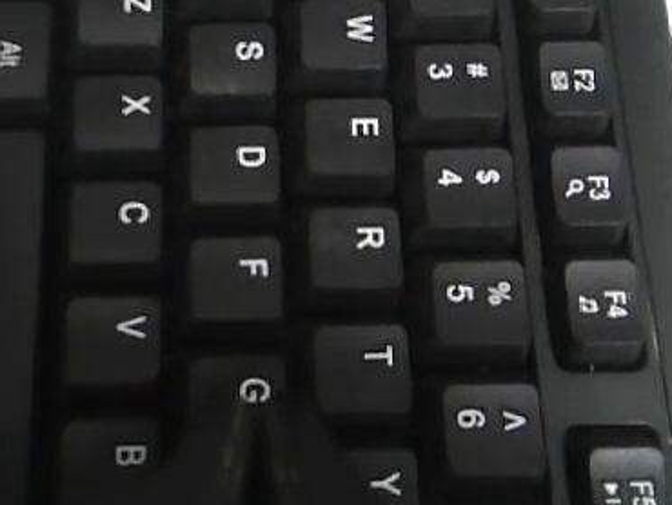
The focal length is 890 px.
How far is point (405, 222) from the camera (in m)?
0.14
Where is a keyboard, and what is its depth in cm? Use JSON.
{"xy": [251, 128], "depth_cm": 14.7}
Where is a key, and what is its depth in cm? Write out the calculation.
Position in the image: (0, 82)
Opposite edges: (0, 4), (0, 122)
Size in pixels = 122 - 4 = 118 px
Real size ≈ 2.1 cm
Distance from the camera = focal length · real size / size in pixels = 890 · 2.1 / 118 = 15.8 cm
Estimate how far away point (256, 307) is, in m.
0.14
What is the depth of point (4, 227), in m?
0.14
